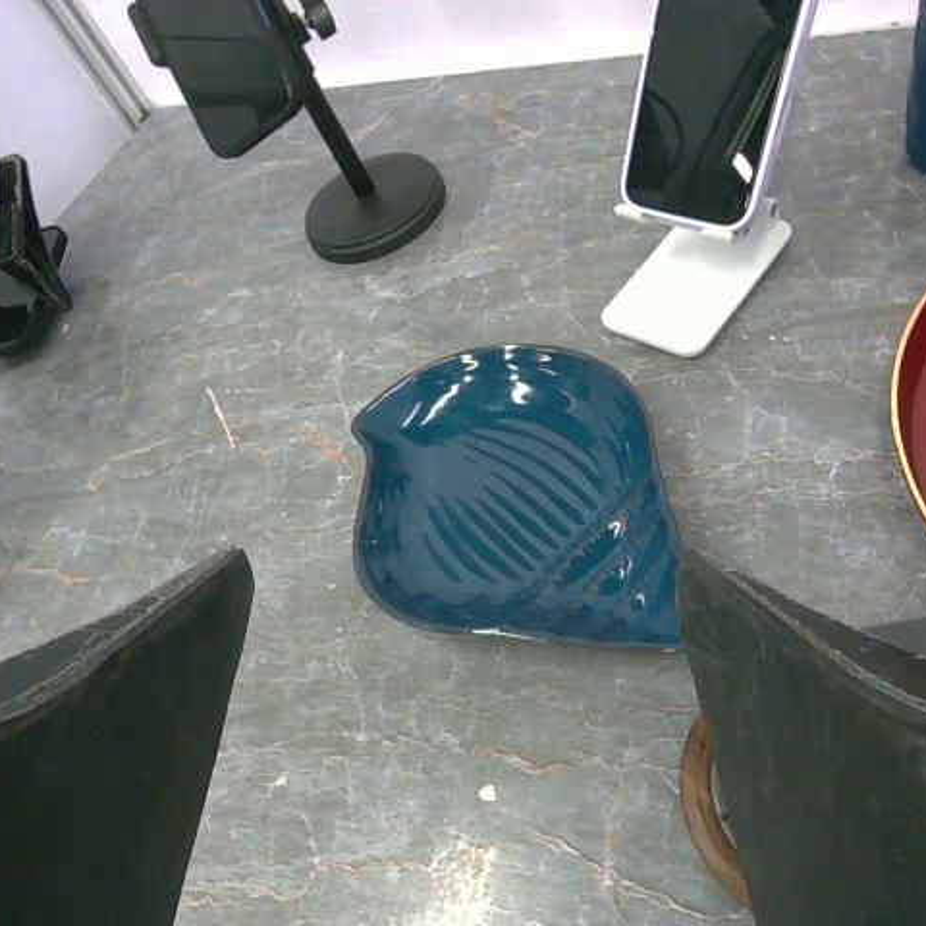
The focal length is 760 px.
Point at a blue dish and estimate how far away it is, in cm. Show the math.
Position in the image: (516, 516)
Edge pixels: (361, 497), (666, 497)
Size in the image = 666 − 361 = 305 px
True size ≈ 14.9 cm
Distance = focal length × true size / size in the image = 760 × 14.9 / 305 = 37.1 cm
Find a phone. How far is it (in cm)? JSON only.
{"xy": [720, 58], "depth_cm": 34.6}
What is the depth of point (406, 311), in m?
0.502
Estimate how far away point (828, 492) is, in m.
0.337
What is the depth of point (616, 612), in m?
0.317
